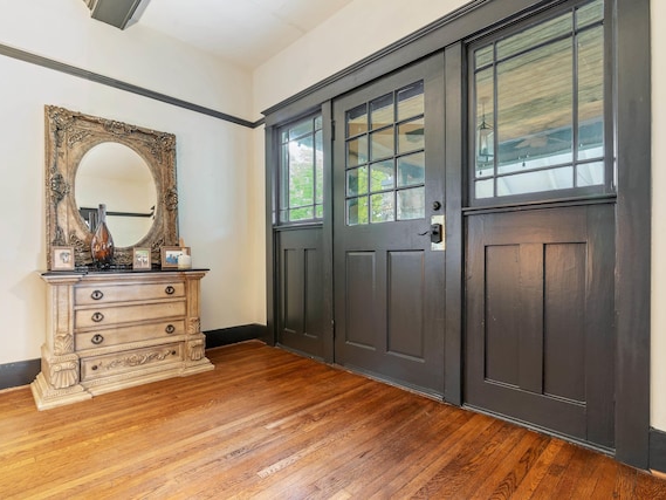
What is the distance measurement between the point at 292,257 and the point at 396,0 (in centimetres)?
225

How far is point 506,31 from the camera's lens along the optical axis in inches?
75.9

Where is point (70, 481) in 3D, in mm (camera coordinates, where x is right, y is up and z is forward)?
(-1068, -946, 1433)

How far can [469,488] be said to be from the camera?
4.38 ft

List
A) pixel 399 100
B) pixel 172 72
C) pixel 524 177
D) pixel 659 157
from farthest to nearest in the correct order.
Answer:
pixel 172 72, pixel 399 100, pixel 524 177, pixel 659 157

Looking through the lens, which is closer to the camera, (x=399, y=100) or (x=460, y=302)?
(x=460, y=302)

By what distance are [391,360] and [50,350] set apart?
2.31 m

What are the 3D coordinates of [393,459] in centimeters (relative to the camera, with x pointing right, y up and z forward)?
(28, -95, 154)

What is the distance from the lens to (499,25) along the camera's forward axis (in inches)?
75.4

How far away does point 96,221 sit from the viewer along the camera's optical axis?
279 centimetres

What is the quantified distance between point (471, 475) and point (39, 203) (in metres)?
3.23

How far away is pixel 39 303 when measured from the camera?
2.57 metres

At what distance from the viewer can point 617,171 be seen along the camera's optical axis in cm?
151

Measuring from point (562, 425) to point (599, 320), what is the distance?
1.87 ft

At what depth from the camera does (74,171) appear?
271 cm

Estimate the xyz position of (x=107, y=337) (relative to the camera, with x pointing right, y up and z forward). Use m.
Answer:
(-1.62, -0.63, 2.51)

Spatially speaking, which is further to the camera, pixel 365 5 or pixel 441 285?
pixel 365 5

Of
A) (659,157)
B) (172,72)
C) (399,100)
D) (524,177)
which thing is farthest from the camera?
(172,72)

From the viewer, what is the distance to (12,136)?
2.48 metres

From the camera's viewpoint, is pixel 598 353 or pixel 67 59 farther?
pixel 67 59

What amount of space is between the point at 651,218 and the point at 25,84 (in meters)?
3.89

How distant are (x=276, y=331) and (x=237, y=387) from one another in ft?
3.55

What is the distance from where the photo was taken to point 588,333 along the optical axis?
1.63 m
